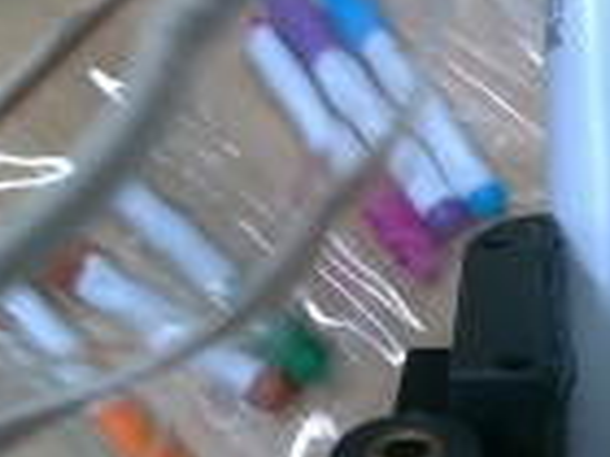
Input: Can you tell me which is farther away, pixel (37,119) or pixel (403,154)?
Output: pixel (37,119)
Input: Depth-wise, which is further back, pixel (54,115) or pixel (76,376)?
Output: pixel (54,115)
Input: How much distance separates the camera from pixel (102,224)?
Output: about 381 millimetres
Input: I'd like to know which is nearer the camera: pixel (551,306) or pixel (45,124).
Output: pixel (551,306)
Input: Please give distance of pixel (54,115) from pixel (37,119).
Output: about 7 millimetres
